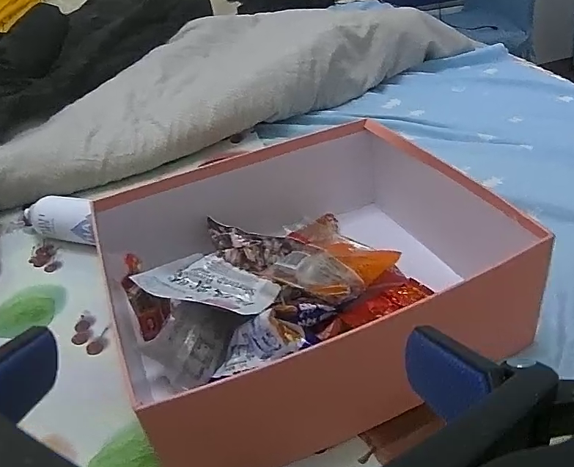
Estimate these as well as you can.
the depth at the topmost white packet seen at x=210, y=287? Report lengths in centimeters. Roughly is fine. Just the number.
Answer: 52
Tell which is farther away: the snacks seen at x=261, y=291 or the spot at pixel x=460, y=442.
Answer: snacks seen at x=261, y=291
Depth estimate for the box seen at x=341, y=379, please. Report lengths in centimeters. Roughly is fine. Just the number.
Answer: 36
How far is the snacks seen at x=261, y=291 to the spot at pixel x=460, y=442? Report lengths in centimeters. Roughly is fine. Just the number.
Answer: 46
